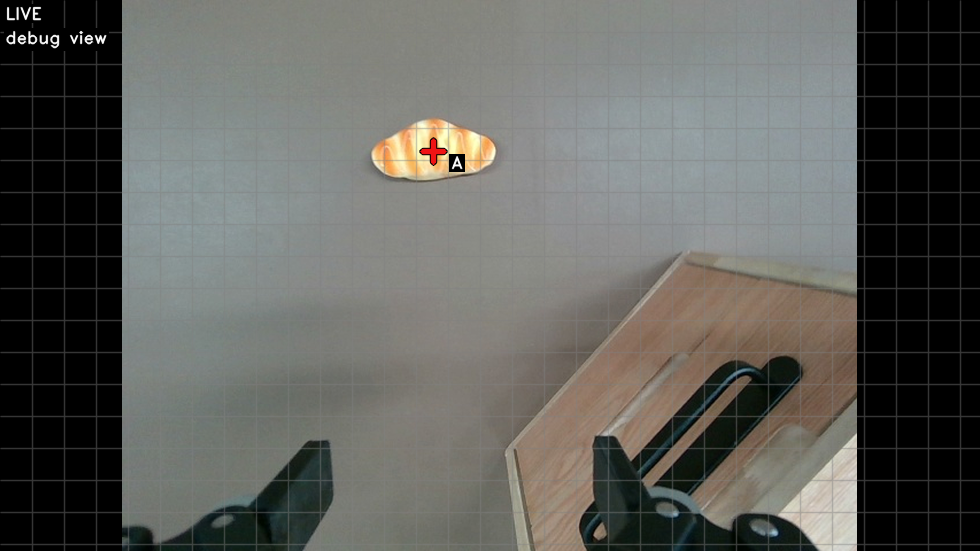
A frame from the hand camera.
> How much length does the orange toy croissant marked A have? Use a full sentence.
The span of the orange toy croissant marked A along its longest direction is 129 mm.
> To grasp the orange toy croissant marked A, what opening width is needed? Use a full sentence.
The orange toy croissant marked A is roughly 62 mm across.
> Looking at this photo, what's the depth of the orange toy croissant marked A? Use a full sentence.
The orange toy croissant marked A lies at roughly 474 mm from the camera.
